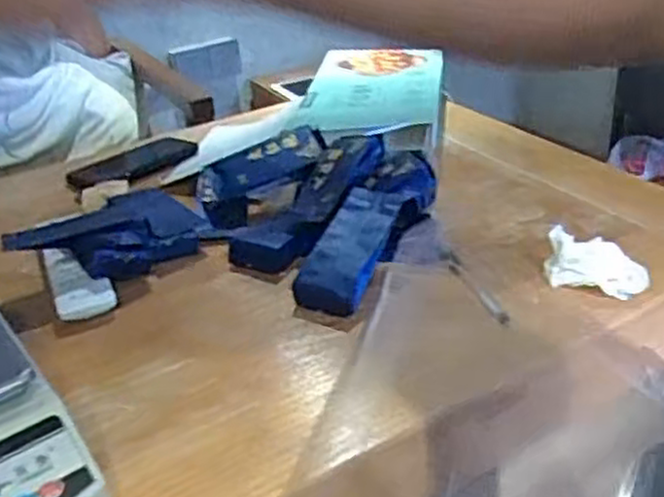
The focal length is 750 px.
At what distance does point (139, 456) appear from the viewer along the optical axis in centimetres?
53.0

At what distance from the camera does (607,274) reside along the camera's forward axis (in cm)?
66.2

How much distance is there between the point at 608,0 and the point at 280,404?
380 millimetres

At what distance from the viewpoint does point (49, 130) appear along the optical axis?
4.977 ft

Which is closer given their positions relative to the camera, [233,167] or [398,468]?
[398,468]

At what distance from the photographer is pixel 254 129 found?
1.083 metres

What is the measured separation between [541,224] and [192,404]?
419mm

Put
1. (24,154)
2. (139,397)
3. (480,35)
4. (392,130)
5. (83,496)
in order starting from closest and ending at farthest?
(480,35), (83,496), (139,397), (392,130), (24,154)

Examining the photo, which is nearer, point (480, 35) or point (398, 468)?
point (480, 35)

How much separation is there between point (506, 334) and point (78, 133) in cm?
116.5

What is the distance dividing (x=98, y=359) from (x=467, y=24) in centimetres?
44.5

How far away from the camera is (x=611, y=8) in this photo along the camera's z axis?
29.4cm

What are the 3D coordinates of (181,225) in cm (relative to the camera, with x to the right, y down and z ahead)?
(-15.1, -2.3, 76.1)

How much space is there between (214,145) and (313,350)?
532mm

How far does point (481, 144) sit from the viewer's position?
100.0 centimetres

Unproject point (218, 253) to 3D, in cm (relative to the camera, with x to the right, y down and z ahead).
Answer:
(-11.8, 0.6, 78.7)

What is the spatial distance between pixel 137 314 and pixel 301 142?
275mm

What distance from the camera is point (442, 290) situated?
0.681 metres

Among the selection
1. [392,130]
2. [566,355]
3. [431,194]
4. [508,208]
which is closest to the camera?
[566,355]

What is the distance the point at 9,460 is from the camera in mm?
466

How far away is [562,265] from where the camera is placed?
66.8 centimetres

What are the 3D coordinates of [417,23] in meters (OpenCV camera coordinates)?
(0.036, -0.094, 0.312)
